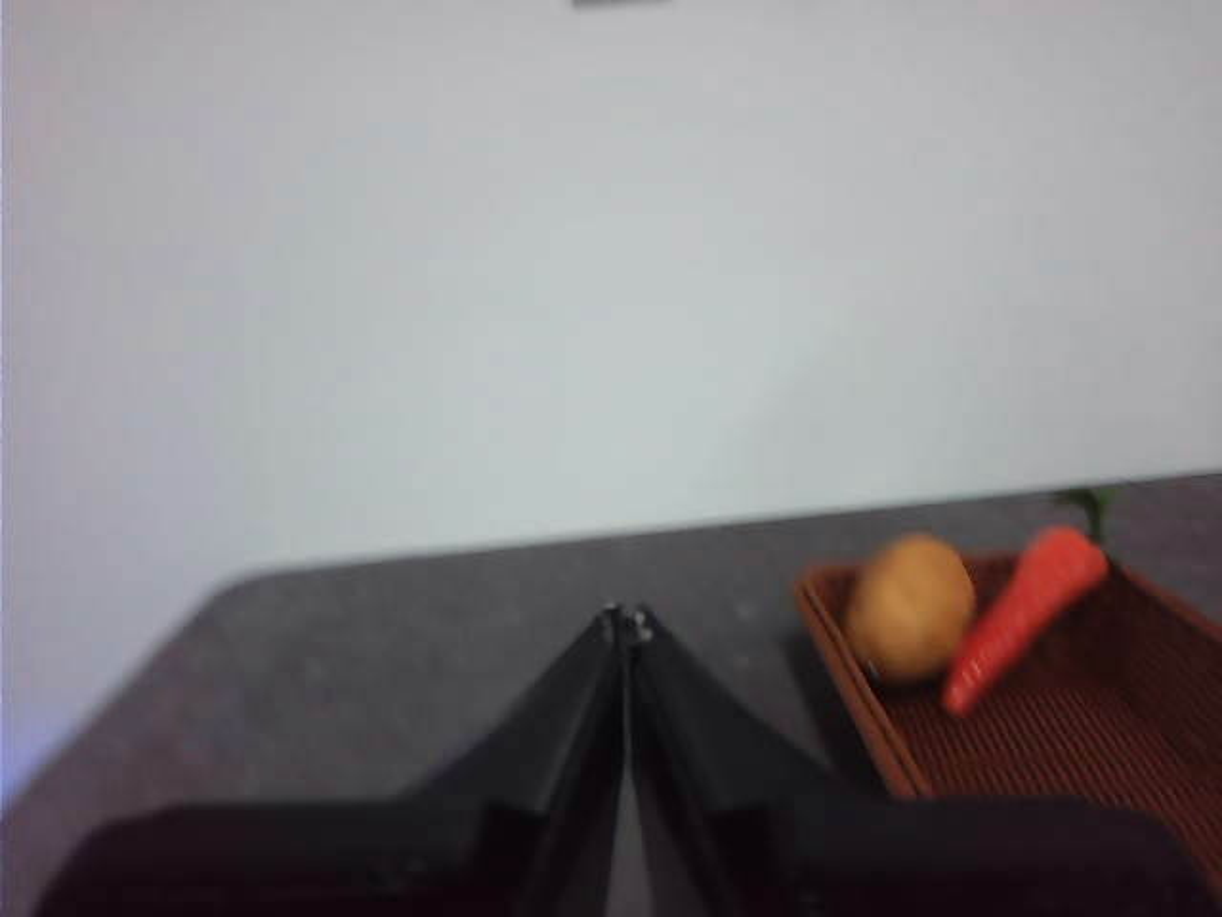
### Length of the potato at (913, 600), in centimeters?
Approximately 8.6cm.

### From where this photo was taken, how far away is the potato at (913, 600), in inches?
That's 18.5in.

